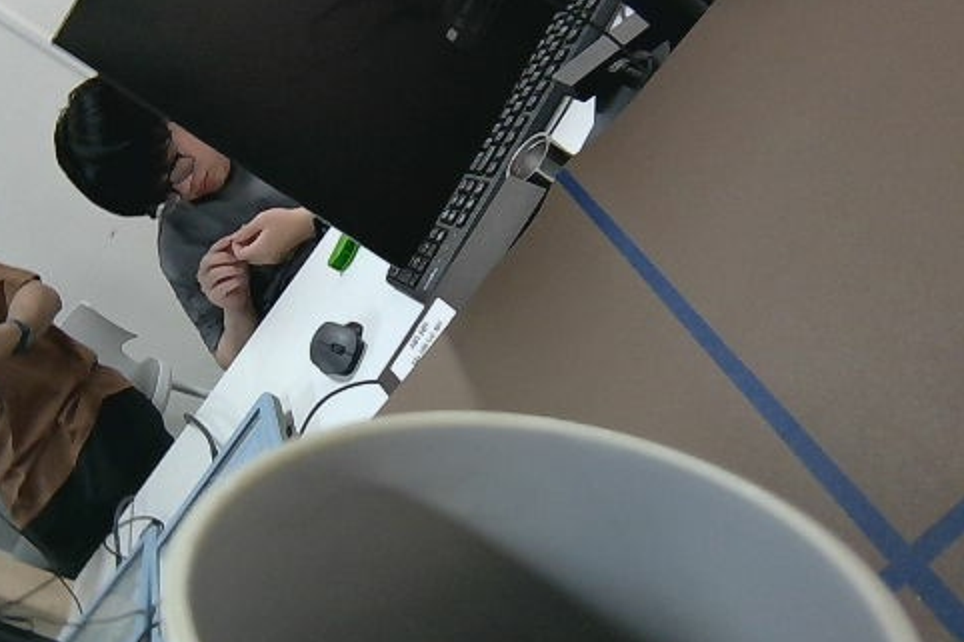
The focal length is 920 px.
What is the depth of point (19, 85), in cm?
226.1
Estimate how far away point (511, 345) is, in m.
0.64
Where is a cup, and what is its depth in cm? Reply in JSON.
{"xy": [451, 615], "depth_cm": 15.0}
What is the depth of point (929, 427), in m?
0.36
